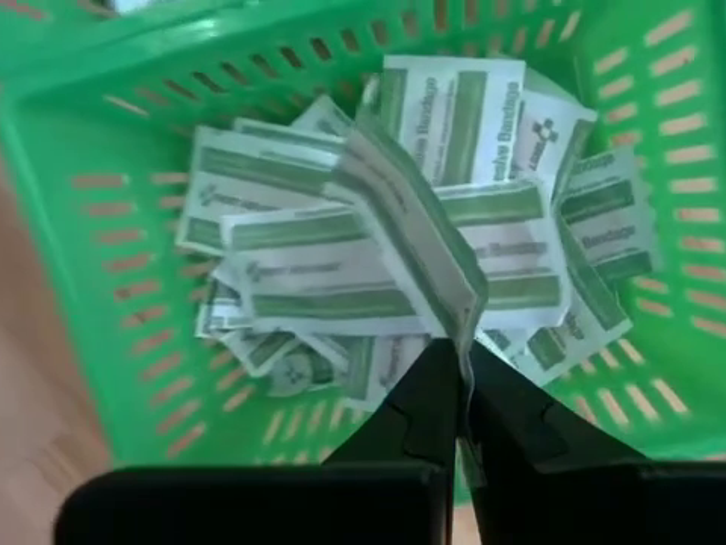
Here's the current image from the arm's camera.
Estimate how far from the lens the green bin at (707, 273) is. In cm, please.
10.6 cm.

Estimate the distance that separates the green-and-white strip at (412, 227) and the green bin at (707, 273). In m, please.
0.070 m.

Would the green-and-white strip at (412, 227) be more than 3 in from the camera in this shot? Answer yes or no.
Yes.

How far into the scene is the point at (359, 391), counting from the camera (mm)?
128 mm.

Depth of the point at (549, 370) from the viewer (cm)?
12.7 cm.

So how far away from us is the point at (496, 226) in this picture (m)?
0.111 m.

